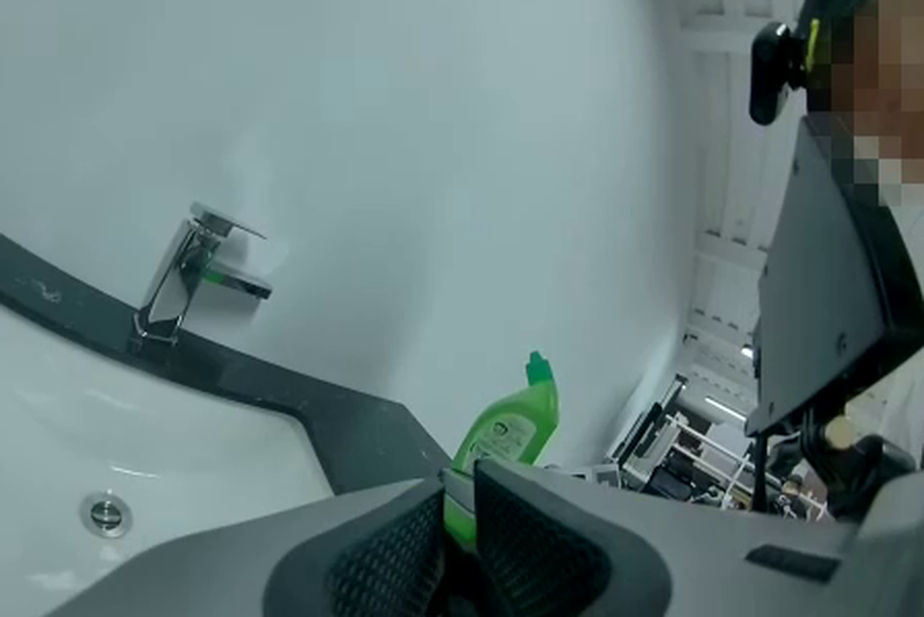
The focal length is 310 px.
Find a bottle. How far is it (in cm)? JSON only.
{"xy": [516, 428], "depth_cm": 34.2}
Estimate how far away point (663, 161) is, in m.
1.156
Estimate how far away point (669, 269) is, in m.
1.832
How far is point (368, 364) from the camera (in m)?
0.595
